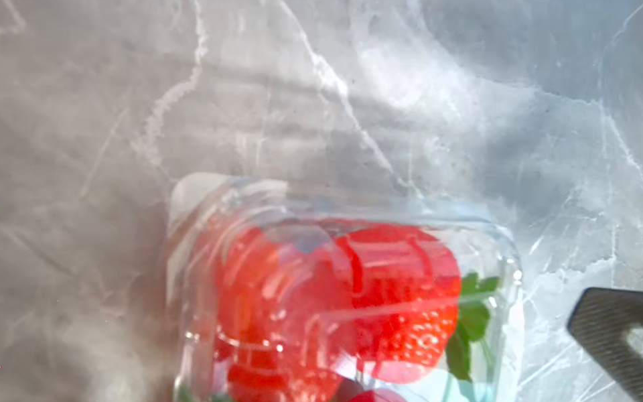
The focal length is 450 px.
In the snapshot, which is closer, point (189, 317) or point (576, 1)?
point (189, 317)

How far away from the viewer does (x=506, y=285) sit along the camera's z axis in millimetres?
200

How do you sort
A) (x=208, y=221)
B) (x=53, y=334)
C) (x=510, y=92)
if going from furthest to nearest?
1. (x=510, y=92)
2. (x=208, y=221)
3. (x=53, y=334)

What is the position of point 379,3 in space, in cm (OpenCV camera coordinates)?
(1.7, -5.6, 13.9)

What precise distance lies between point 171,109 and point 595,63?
8.38 inches

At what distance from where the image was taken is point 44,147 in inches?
3.42

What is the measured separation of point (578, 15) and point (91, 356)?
23.2cm

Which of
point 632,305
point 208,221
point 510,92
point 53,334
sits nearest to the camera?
point 53,334

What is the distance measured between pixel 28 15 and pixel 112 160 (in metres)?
0.03

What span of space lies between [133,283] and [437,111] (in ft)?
0.37

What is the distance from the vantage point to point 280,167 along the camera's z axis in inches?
4.84

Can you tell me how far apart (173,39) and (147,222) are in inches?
1.57

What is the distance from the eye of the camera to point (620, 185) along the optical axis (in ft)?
0.87

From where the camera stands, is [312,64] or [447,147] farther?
[447,147]

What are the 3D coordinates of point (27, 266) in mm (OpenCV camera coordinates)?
(-61, 13, 87)

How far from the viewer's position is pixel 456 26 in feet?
0.54

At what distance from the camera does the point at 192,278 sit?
10.9 centimetres

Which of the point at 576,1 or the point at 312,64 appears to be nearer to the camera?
the point at 312,64

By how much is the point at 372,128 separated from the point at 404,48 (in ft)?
0.09

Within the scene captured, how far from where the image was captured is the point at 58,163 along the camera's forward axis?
8.9 centimetres

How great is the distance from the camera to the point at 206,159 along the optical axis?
0.11 metres

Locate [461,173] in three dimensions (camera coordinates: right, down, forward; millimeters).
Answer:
(51, -9, 173)

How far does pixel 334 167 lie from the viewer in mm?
135
